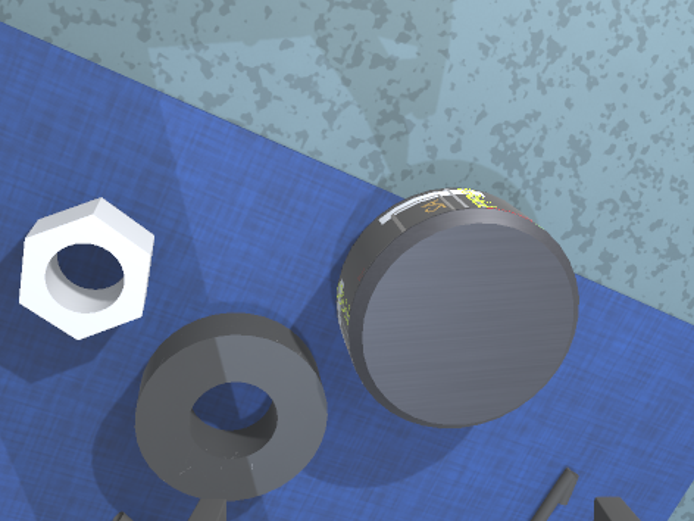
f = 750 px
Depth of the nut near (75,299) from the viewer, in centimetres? 25.9
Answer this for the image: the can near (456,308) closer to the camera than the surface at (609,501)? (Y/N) N
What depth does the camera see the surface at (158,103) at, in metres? 0.252
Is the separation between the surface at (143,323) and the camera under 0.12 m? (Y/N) N
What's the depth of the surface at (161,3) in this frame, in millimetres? 243
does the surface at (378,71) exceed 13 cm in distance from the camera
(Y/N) Y
